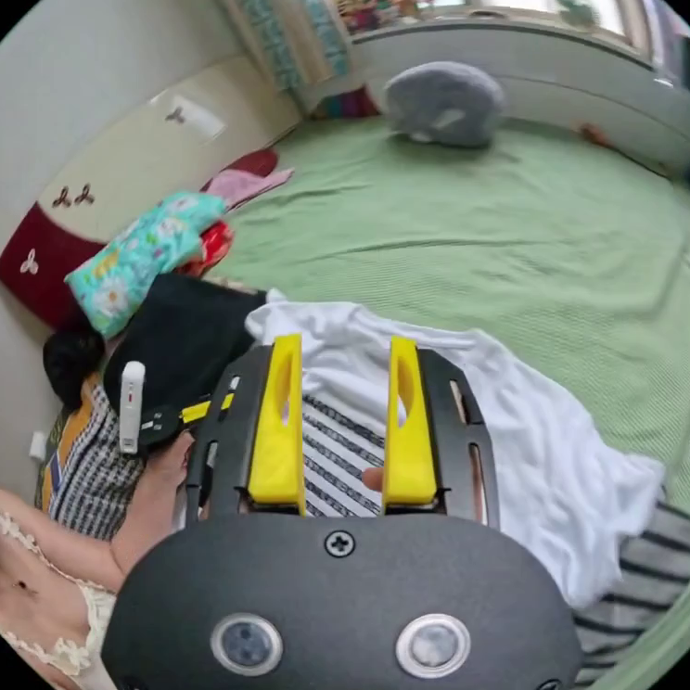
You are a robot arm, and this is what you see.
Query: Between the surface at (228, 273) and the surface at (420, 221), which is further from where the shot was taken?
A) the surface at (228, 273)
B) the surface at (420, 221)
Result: A
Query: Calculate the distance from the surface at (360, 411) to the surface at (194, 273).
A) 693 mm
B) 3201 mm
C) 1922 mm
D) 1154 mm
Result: A
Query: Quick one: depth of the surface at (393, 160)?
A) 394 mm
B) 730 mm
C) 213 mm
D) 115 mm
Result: B
